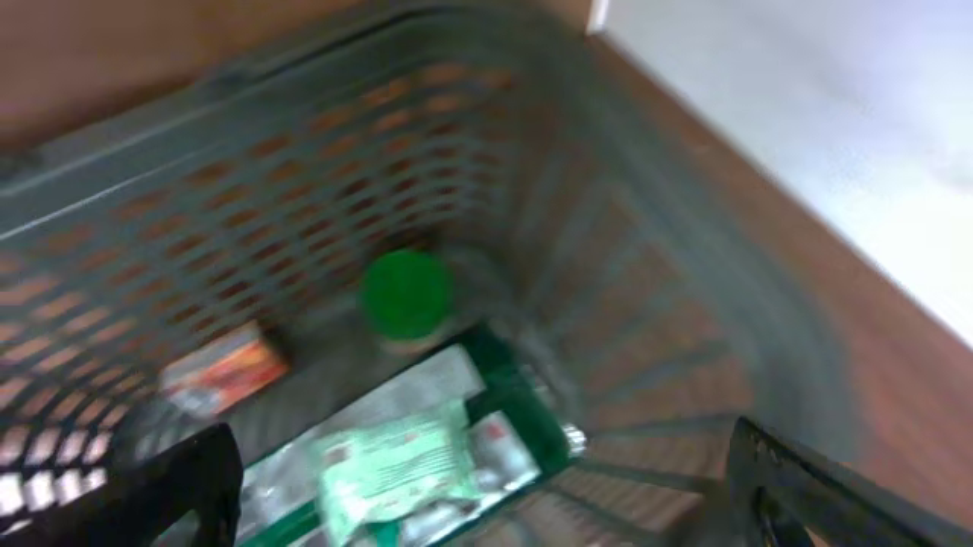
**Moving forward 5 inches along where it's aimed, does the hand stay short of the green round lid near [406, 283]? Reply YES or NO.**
YES

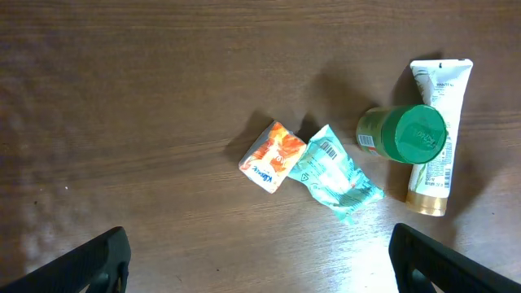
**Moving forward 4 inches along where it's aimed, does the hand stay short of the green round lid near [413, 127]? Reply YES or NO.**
YES

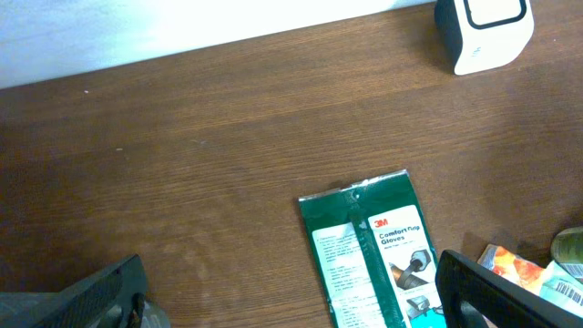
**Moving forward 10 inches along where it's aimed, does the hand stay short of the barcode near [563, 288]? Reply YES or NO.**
NO

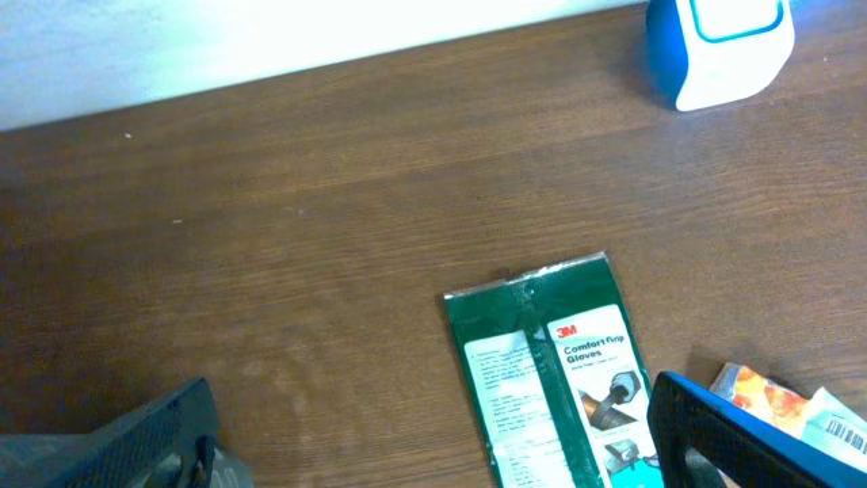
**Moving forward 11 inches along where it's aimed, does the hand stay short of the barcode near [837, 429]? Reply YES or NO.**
NO

